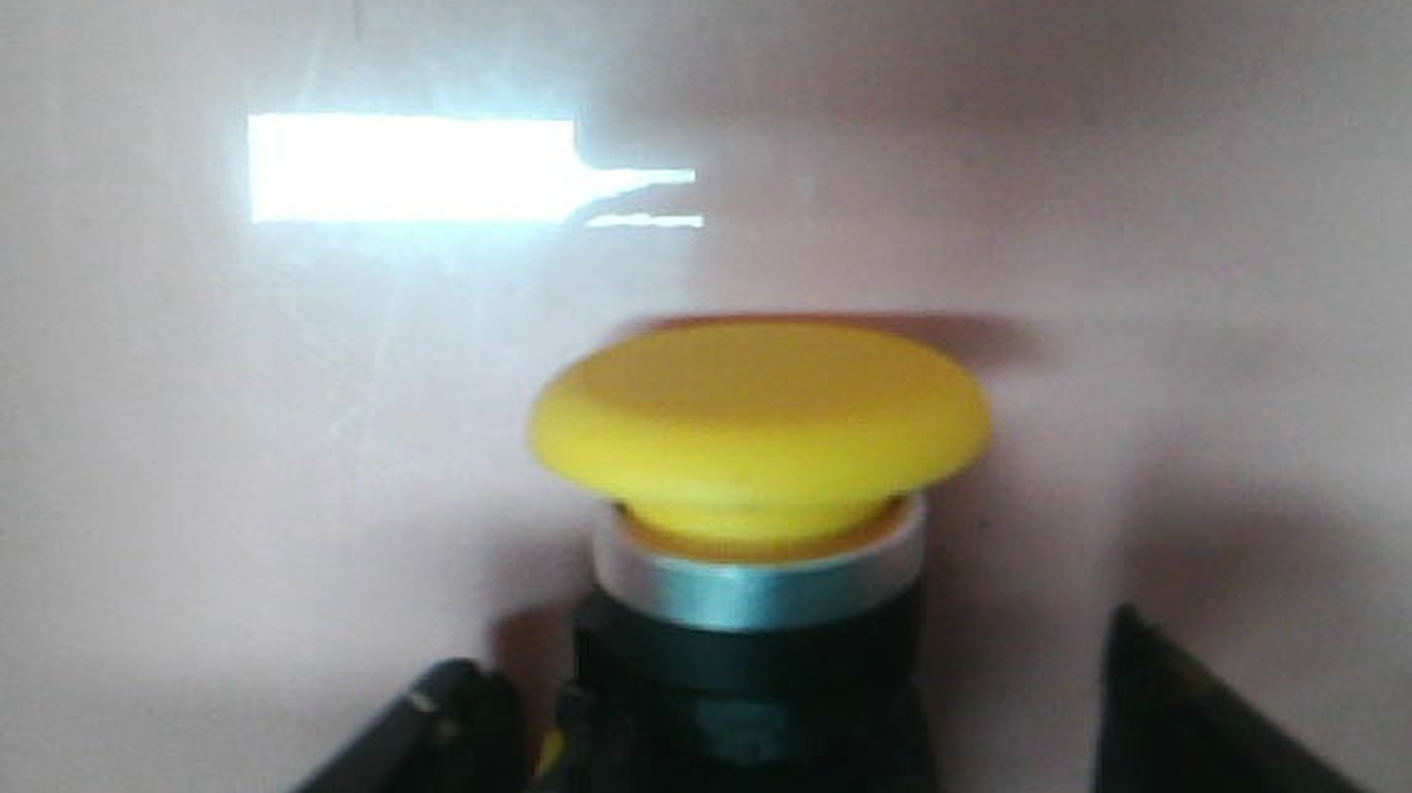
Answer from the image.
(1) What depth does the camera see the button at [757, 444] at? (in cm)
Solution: 9.1 cm.
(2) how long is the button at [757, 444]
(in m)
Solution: 0.038 m.
